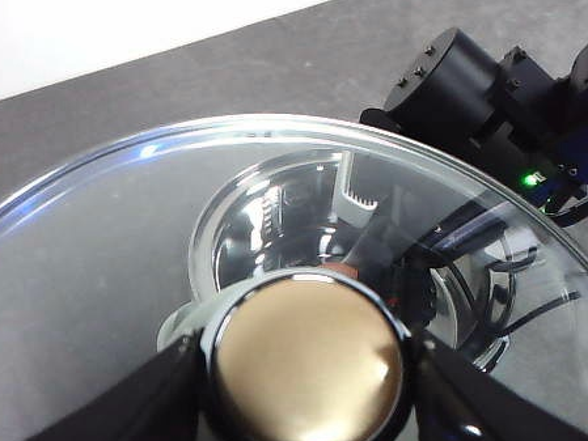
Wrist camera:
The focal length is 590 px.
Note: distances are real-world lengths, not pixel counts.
- Report the point-to-point distance between pixel (447, 223) and pixel (456, 102). Roughly is fine.
- 14 centimeters
- Is pixel (322, 43) farther from the camera than pixel (534, 296), or is it the other way around?
- pixel (322, 43)
- Which object has the greater depth, pixel (386, 263) or pixel (240, 399)?
- pixel (386, 263)
